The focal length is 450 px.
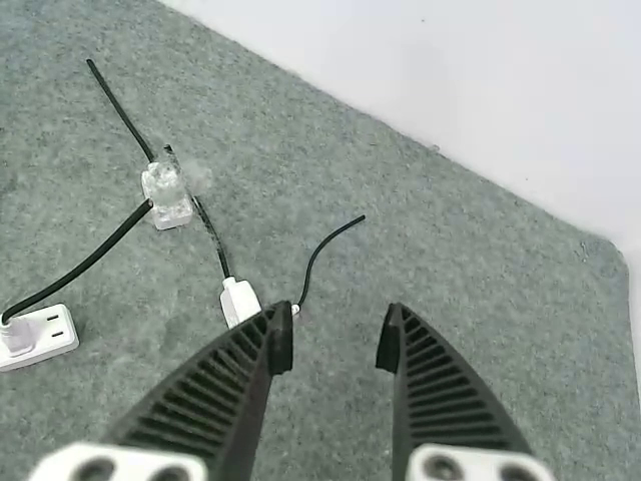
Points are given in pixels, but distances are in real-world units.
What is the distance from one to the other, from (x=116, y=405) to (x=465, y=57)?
44.3cm

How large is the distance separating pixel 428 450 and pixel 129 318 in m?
0.316

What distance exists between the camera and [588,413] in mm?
486

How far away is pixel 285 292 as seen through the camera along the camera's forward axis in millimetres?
403

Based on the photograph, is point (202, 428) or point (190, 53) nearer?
point (202, 428)

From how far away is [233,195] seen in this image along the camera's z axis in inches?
16.72

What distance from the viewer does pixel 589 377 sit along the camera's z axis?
20.03 inches

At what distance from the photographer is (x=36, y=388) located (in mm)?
301

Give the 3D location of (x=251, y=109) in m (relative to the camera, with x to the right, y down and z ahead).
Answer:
(-0.083, -0.138, 0.478)

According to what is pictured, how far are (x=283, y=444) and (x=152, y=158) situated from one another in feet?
0.870

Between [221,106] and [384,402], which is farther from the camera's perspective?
[221,106]

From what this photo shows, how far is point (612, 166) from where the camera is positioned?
1.742 ft

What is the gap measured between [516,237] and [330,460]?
349 mm

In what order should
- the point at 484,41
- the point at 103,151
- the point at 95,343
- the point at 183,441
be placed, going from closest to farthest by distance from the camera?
the point at 183,441 → the point at 95,343 → the point at 103,151 → the point at 484,41

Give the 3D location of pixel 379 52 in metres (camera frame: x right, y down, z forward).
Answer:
(0.052, -0.201, 0.484)

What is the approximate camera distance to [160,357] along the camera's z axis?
33.9 centimetres

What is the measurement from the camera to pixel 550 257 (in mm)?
567

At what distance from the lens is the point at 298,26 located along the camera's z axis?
0.481m

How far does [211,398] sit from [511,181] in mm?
570

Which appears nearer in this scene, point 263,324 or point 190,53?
point 263,324

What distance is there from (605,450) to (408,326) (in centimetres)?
48.8

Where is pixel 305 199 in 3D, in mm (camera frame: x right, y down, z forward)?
(-25, -41, 456)

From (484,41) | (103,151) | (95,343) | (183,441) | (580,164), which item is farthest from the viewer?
(580,164)
